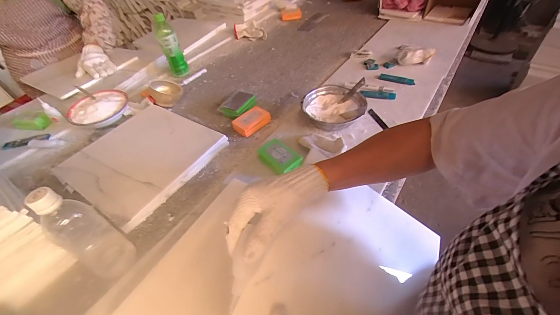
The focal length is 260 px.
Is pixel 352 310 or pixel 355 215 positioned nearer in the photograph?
pixel 352 310

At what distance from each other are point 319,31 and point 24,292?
119.6 centimetres

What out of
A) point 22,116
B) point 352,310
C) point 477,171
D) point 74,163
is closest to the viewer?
point 477,171

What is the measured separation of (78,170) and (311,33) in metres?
0.98

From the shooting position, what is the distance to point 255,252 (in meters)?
0.29

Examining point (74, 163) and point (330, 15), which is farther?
point (330, 15)

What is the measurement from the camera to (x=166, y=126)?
69.5 centimetres

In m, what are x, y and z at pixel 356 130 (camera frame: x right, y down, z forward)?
(0.196, -0.070, 0.656)

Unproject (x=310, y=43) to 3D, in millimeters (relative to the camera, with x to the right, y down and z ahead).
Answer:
(124, -470, 1058)

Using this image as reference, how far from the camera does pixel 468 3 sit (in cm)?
103.8

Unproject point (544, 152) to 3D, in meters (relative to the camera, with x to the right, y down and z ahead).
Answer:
(0.244, -0.005, 0.236)

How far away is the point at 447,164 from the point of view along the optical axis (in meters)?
0.34

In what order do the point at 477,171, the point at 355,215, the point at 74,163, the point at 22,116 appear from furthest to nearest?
the point at 22,116 > the point at 74,163 > the point at 355,215 > the point at 477,171

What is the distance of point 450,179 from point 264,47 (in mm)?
891

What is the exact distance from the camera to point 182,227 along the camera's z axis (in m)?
0.50

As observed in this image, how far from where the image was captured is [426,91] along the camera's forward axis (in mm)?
743

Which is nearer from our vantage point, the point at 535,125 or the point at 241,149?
the point at 535,125

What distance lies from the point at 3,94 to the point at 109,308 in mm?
2359

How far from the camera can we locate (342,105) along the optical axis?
0.69 m

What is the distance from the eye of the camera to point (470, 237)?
0.25 m

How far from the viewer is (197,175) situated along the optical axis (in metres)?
0.61

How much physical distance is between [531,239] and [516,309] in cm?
5.5

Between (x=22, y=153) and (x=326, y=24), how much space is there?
117.7cm
